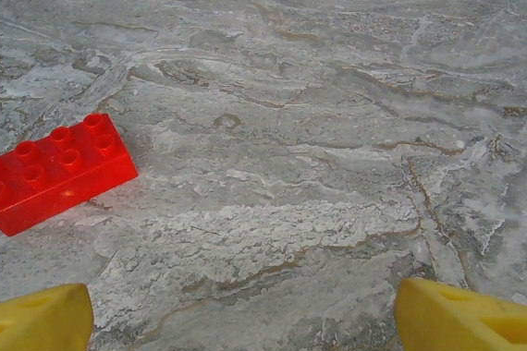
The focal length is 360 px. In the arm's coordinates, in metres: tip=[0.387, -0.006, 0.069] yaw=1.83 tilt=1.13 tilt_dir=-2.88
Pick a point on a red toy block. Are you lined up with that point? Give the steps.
Red toy block: at (54, 172)
Where the gripper would land, going straight down: (246, 346)
Offset right in the image ≈ -0.084 m
Offset up in the image ≈ 0.066 m
Image right, in the arm's axes = (cos(yaw), sin(yaw)) = (cos(1.83), sin(1.83)) = (-0.256, 0.967)
Image up, in the arm's axes = (-sin(yaw), cos(yaw)) = (-0.967, -0.256)
Move = offset right × image right + offset up × image up = -0.084 × (-0.256, 0.967) + 0.066 × (-0.967, -0.256) = (-0.042, -0.098) m
Target = tip + move = (0.387, -0.006) + (-0.042, -0.098) = (0.345, -0.104) m
Length of the move = √((-0.042)² + (-0.098)²) = 0.107 m
Lined up (within 0.02 m)? 0.107 ≥ 0.02, so no
